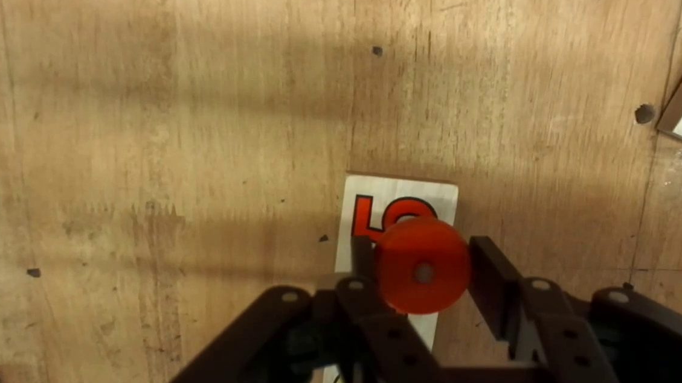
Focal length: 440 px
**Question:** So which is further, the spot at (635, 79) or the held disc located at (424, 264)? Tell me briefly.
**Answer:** Probably the spot at (635, 79).

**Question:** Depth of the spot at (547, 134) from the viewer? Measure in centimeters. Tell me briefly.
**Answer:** The camera is 21.5 cm from the spot at (547, 134).

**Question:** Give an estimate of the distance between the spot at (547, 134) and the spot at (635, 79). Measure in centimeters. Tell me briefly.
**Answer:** roughly 4.8 cm

